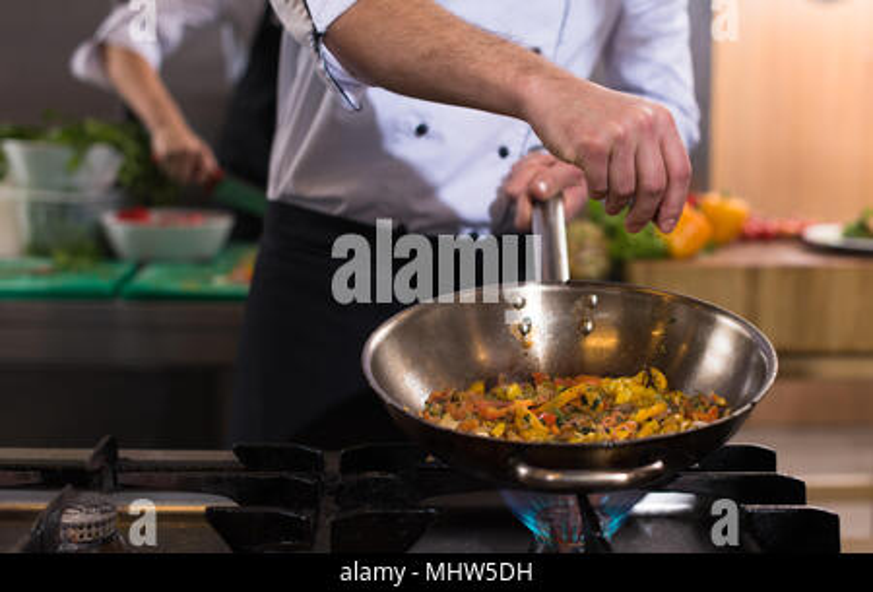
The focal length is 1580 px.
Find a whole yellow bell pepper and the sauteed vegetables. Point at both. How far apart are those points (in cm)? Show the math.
Whole yellow bell pepper: at (724, 216), depth ≈ 238.7 cm
Sauteed vegetables: at (573, 408), depth ≈ 122.5 cm
Gap in the image plane ≈ 39.0 cm
Depth gap = 238.7 − 122.5 = 116.2 cm
Straight-line distance = √(gap in the image plane² + depth gap²) = √(39.0² + 116.2²) = 122.6 cm
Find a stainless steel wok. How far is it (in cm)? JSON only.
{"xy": [569, 352], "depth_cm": 128.9}
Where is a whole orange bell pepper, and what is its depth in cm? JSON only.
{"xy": [689, 233], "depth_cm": 230.1}
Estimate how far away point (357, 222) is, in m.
1.475
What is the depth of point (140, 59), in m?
2.067
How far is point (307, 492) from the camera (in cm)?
120.2
